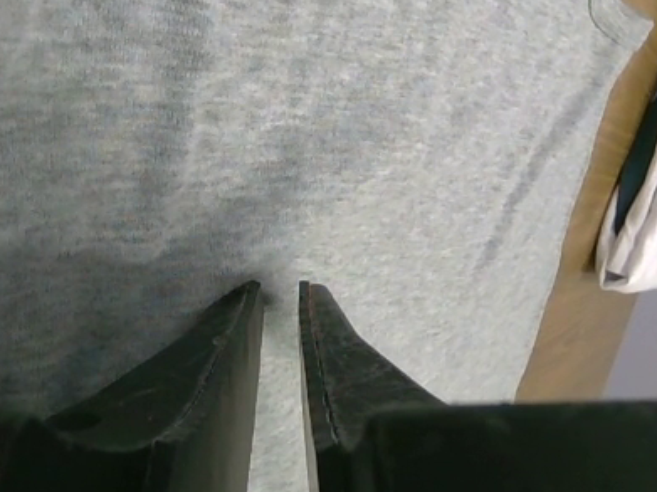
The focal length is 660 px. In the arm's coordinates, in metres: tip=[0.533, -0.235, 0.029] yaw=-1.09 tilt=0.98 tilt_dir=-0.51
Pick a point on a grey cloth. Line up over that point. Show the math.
Grey cloth: pixel (106, 68)
Going straight down, the gripper lands at: (252, 281)
Error right in the picture ≈ -0.033 m
Error up in the picture ≈ 0.056 m
Picture right, in the arm's axes = (cos(yaw), sin(yaw)) = (cos(-1.09), sin(-1.09)) = (0.462, -0.887)
Picture up, in the arm's axes = (-sin(yaw), cos(yaw)) = (0.887, 0.462)
Move = error right · picture right + error up · picture up = -0.033 · (0.462, -0.887) + 0.056 · (0.887, 0.462) = (0.034, 0.055) m
Goal = tip + move = (0.533, -0.235) + (0.034, 0.055) = (0.567, -0.180) m
Distance to move = √(0.034² + 0.055²) = 0.065 m
Lined up before moving (within 0.02 m)? 0.065 ≥ 0.02, so no
